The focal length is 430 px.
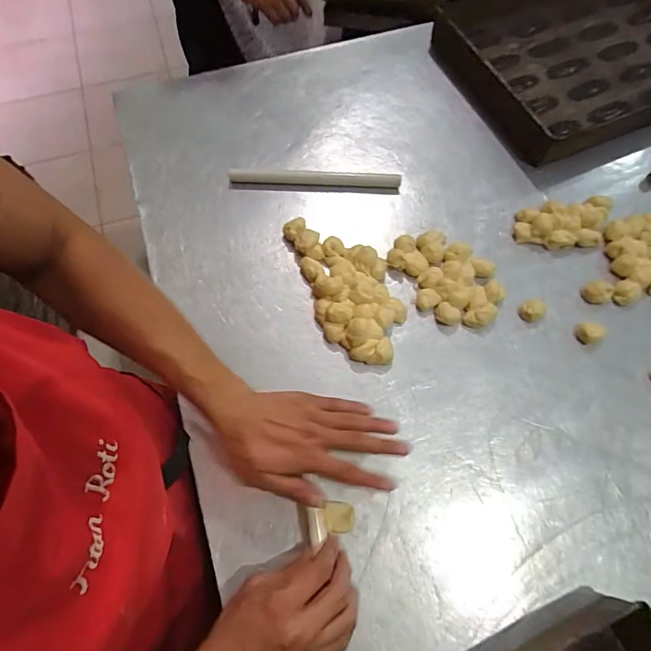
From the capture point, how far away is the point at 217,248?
0.644m

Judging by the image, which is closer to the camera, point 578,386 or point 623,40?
point 578,386

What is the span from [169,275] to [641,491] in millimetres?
674

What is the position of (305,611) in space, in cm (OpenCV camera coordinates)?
(-1.8, 25.8, 38.4)

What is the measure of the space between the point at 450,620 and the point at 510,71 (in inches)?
36.09

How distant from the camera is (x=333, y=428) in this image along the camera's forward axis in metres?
0.463

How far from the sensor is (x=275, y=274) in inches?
24.63

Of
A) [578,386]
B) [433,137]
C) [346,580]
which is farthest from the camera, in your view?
[433,137]

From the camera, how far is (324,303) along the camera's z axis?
0.576 m

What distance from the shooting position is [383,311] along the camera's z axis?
574 mm

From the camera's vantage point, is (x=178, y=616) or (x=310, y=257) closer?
(x=178, y=616)

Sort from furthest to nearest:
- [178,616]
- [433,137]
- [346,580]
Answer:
[433,137], [178,616], [346,580]

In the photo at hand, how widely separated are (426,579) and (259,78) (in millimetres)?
852

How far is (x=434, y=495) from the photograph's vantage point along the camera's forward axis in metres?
0.507

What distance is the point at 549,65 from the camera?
32.19 inches

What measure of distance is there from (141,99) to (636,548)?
0.947 metres

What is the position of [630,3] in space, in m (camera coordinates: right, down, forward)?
(0.628, -0.662, 0.876)

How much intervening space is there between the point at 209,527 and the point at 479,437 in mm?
340

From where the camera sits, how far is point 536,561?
19.07 inches

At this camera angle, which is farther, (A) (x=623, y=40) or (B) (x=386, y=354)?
(A) (x=623, y=40)

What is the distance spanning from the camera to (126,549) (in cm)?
31.5

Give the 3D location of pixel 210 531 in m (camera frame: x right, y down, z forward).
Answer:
(-0.130, 0.233, 0.480)

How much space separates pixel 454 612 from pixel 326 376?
297 millimetres
